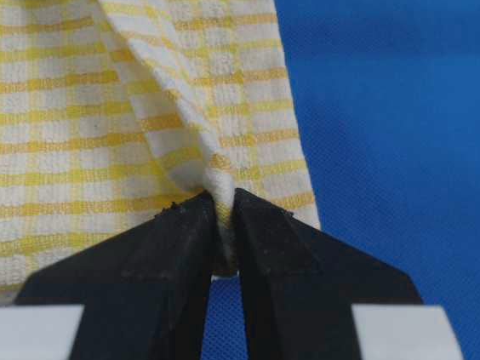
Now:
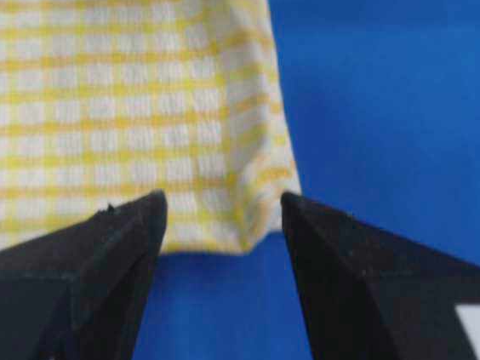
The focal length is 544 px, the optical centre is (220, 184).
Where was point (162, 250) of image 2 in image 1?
hidden
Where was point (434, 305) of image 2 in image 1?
on the gripper
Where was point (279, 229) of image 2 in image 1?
hidden
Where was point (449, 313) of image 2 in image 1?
on the gripper
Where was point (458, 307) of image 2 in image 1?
on the gripper
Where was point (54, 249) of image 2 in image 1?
on the gripper
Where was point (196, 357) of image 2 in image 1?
out of view
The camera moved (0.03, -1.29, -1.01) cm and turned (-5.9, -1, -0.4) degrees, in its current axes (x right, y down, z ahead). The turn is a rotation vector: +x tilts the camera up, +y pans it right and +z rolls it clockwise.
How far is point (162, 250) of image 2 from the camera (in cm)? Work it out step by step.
Match in image 1: hidden, so can't triangulate
Depth by eye ≈ 20.4 cm
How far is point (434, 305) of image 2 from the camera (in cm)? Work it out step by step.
Match in image 1: it moves with the camera, so can't triangulate
Depth by eye ≈ 7.9 cm
